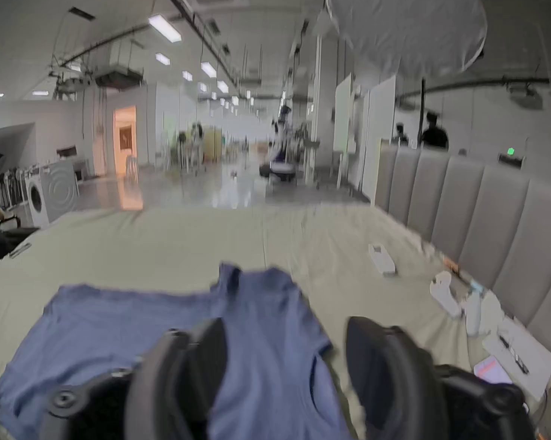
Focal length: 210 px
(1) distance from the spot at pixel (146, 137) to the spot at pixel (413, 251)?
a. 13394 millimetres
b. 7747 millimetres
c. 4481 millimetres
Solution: b
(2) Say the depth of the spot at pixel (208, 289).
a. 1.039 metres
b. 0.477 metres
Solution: b
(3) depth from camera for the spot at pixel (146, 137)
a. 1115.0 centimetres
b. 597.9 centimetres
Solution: b
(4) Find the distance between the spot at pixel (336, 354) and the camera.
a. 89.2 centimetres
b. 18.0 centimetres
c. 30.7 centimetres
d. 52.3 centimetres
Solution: c
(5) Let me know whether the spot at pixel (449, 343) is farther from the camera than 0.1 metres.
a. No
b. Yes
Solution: b
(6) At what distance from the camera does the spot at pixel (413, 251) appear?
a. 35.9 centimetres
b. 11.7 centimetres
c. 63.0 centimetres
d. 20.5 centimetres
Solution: c
